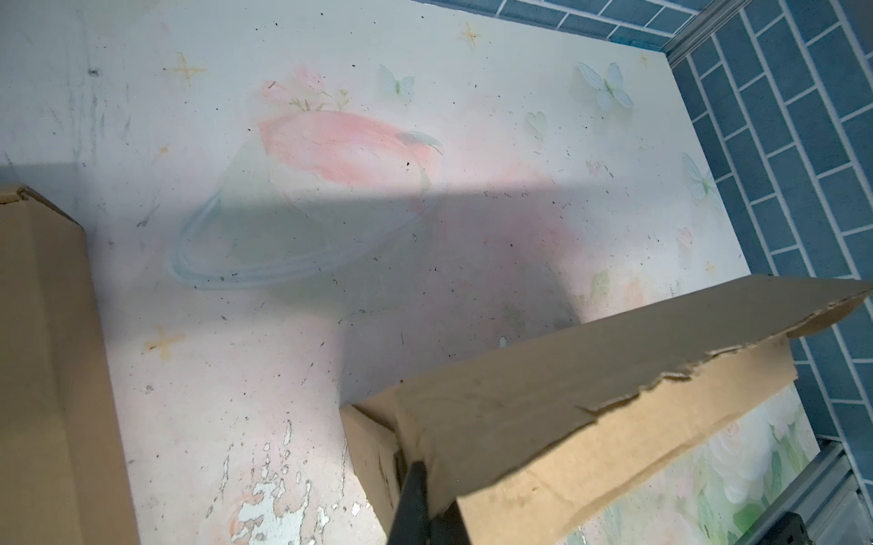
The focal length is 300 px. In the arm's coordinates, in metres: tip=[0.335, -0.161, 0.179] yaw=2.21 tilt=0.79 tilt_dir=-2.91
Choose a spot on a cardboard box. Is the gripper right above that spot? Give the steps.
Cardboard box: at (65, 498)
Spot straight below the gripper: (406, 463)
Gap right in the image ≈ -0.138 m
Gap up in the image ≈ -0.026 m
Image right, in the arm's axes = (cos(yaw), sin(yaw)) = (cos(2.21), sin(2.21)) = (-0.597, 0.803)
Image up, in the arm's axes = (-sin(yaw), cos(yaw)) = (-0.803, -0.597)
Move = gap right · image right + gap up · image up = -0.138 · (-0.597, 0.803) + (-0.026) · (-0.803, -0.597) = (0.103, -0.095) m
New position = tip + move = (0.335, -0.161) + (0.103, -0.095) = (0.438, -0.256) m
Distance to move = √(0.103² + (-0.095)²) = 0.140 m
Lined up (within 0.02 m)? 0.140 ≥ 0.02, so no
